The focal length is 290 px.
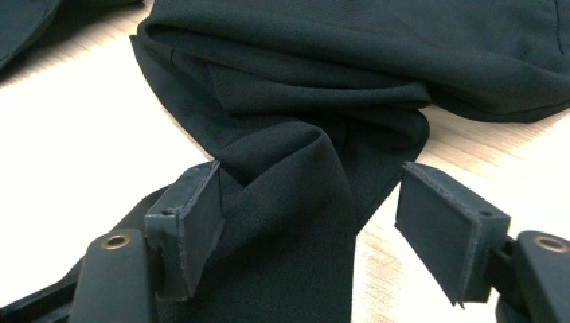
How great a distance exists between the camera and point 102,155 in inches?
6.32

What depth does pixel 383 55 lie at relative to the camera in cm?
11.1

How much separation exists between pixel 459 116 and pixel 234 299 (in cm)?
15.8

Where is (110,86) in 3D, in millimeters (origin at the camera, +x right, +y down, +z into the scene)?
(-112, -49, 188)

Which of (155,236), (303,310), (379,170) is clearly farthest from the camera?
(379,170)

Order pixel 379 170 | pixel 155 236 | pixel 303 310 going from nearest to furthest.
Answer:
pixel 155 236
pixel 303 310
pixel 379 170

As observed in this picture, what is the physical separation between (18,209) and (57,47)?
130mm

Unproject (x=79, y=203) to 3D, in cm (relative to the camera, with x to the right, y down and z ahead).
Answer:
(-10.3, 2.1, 14.6)

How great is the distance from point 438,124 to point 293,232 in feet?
0.373

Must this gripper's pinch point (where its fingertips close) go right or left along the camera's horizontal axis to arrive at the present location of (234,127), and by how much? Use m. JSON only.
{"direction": "left", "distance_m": 0.035}

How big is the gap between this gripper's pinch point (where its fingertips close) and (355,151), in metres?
0.048

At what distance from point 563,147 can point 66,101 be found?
0.958ft

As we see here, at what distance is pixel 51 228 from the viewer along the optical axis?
140mm

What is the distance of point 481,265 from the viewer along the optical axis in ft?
0.221

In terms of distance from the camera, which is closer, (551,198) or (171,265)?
(171,265)

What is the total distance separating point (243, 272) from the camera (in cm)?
10.7

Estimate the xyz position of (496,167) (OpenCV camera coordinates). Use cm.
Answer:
(11.2, 0.3, 15.2)

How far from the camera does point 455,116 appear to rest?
6.75 inches

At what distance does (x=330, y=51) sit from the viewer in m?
0.110

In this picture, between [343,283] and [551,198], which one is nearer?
[343,283]

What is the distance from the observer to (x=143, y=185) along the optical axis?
0.152m

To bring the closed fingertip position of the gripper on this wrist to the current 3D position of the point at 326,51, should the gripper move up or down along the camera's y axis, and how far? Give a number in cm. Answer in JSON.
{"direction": "up", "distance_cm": 5.0}

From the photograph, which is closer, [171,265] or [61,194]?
[171,265]

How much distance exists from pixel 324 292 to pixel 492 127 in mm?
141

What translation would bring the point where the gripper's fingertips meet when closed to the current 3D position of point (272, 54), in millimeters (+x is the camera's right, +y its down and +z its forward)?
(-14, -53, 8)

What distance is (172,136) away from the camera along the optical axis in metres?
0.168

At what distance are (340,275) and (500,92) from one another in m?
0.101
